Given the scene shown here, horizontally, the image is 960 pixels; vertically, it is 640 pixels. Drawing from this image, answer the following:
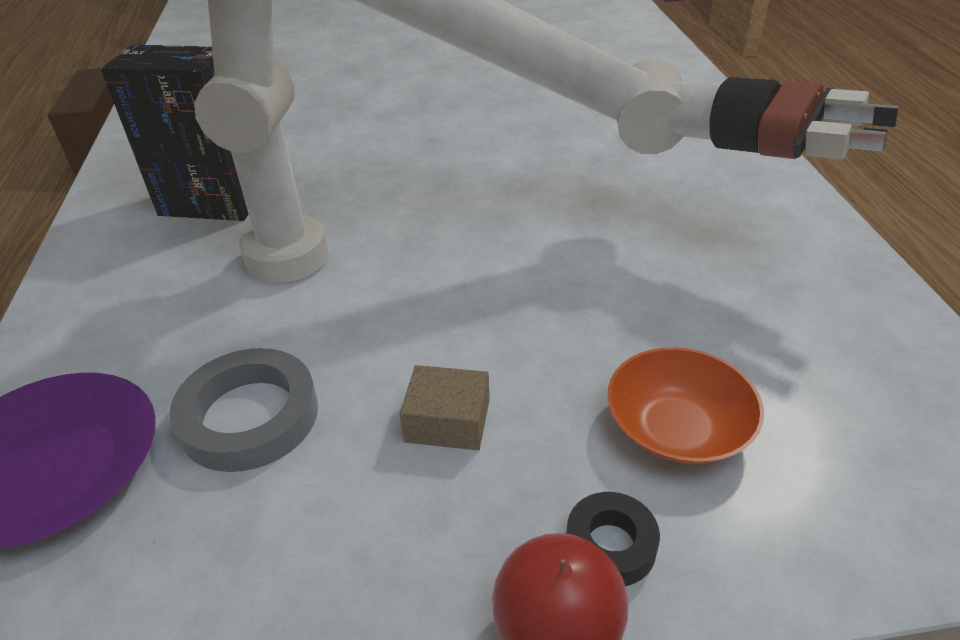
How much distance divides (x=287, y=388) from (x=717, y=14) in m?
2.87

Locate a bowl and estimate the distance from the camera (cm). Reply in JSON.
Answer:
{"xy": [685, 405], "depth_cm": 60.0}

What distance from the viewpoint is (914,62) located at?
2.70 meters

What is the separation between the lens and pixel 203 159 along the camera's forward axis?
0.79 metres

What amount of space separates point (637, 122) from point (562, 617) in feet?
1.52

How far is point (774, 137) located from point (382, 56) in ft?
2.44

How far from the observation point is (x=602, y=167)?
89.7 centimetres

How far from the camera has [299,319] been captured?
703 millimetres

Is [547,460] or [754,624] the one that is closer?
[754,624]

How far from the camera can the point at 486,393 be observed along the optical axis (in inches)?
23.26

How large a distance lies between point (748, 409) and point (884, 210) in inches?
67.43

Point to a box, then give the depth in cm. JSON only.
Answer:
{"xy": [173, 131], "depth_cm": 76.7}

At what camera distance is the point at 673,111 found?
0.68m

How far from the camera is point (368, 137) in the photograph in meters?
0.97

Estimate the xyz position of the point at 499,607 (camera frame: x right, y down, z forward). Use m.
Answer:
(0.011, 0.167, 0.425)

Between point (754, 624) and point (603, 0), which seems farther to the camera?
point (603, 0)

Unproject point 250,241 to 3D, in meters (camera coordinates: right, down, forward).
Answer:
(-0.233, -0.080, 0.742)

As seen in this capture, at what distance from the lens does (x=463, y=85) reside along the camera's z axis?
108.8cm

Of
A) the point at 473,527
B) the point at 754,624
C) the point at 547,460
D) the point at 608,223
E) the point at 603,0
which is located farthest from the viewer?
the point at 603,0
